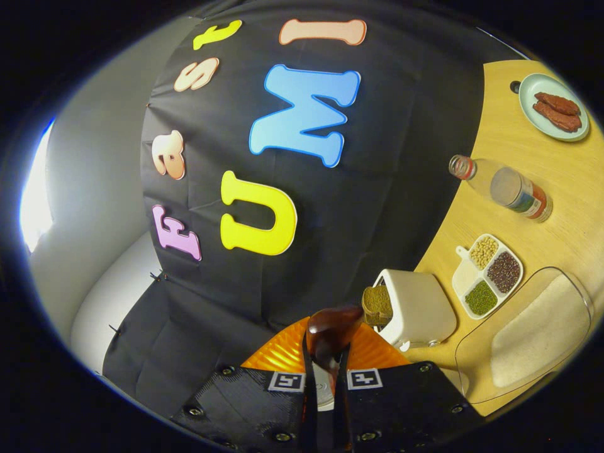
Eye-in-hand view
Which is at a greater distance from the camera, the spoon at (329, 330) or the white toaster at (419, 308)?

The white toaster

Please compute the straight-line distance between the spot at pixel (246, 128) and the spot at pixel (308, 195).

34.2 centimeters

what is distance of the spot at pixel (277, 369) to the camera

7.1 centimeters

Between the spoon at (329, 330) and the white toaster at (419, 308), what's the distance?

35.2 centimeters

